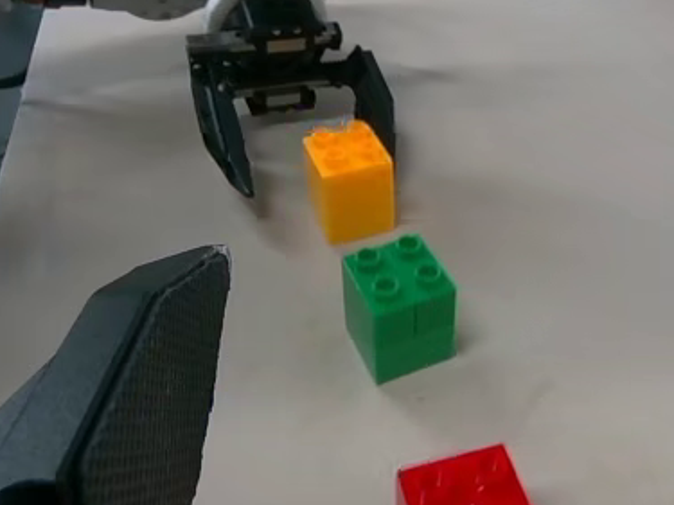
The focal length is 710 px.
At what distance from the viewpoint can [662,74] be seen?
1.292 ft

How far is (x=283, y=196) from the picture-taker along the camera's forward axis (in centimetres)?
33.1

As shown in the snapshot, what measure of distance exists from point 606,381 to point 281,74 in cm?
20.8

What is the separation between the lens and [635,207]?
0.307m

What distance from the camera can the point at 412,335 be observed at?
0.239 meters

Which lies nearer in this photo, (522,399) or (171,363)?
(171,363)

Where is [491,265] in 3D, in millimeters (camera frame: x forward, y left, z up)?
(288, -63, -5)

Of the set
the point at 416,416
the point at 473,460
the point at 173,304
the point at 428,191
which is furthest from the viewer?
the point at 428,191

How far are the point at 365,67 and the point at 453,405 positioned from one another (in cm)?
18.1

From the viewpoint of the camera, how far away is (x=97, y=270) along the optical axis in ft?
0.992

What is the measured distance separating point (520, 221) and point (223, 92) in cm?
14.6

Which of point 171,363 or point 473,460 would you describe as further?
point 473,460

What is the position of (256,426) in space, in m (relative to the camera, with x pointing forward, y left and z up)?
(0.242, 0.026, -0.056)

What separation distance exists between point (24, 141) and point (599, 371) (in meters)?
0.302

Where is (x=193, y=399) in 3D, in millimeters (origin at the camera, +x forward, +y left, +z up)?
(86, 16, -17)

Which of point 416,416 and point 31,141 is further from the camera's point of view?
point 31,141

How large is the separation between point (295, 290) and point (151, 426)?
0.212 meters

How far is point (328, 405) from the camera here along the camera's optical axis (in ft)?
0.807

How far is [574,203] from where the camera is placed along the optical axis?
312 millimetres

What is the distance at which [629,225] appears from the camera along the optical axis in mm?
299

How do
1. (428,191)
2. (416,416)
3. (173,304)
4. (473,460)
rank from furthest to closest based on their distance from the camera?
(428,191), (416,416), (473,460), (173,304)

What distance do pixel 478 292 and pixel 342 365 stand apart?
6.2cm

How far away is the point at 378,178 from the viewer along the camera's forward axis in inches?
11.29
